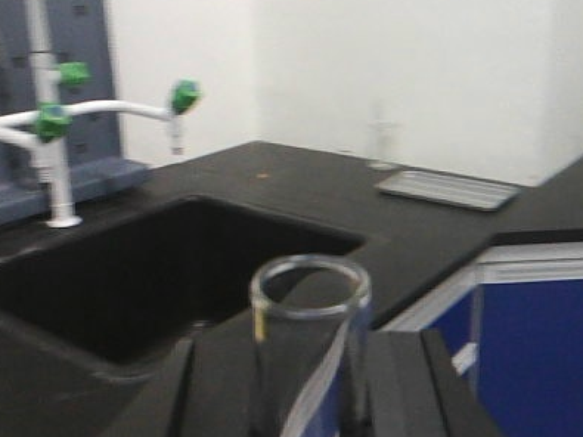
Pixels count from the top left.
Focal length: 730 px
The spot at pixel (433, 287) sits 1.03 m from the camera.
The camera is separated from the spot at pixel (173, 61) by 1.55 m.
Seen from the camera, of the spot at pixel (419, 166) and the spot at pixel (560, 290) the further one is the spot at pixel (419, 166).
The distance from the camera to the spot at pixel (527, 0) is 1.33 m.
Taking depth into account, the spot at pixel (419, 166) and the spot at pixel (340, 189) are 0.24 m apart.
